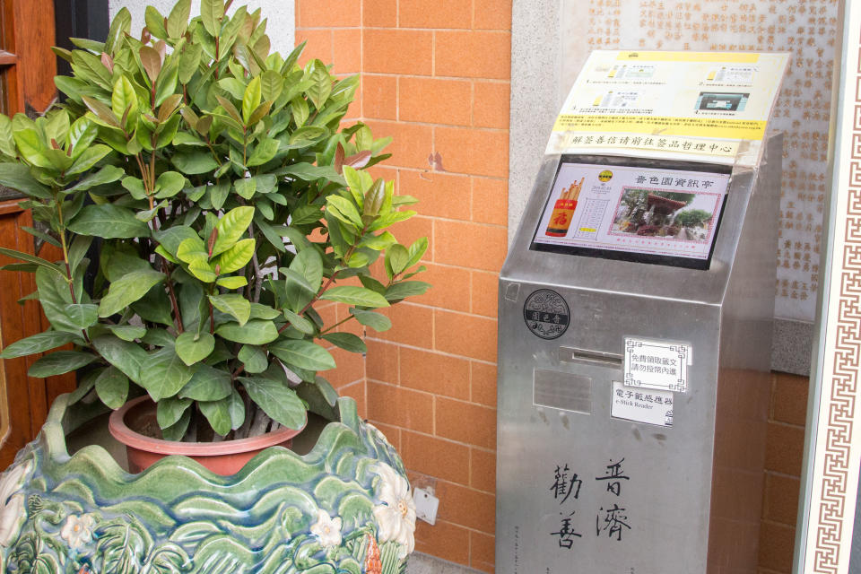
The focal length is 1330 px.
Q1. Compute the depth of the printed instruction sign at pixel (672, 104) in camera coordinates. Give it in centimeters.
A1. 282.5

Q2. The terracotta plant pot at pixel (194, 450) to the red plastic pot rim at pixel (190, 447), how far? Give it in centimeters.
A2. 0.8

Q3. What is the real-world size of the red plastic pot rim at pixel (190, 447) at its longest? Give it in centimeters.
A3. 33.8

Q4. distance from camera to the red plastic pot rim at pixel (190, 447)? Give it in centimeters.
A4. 236.6

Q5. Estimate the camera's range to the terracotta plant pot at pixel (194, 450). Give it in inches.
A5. 93.2

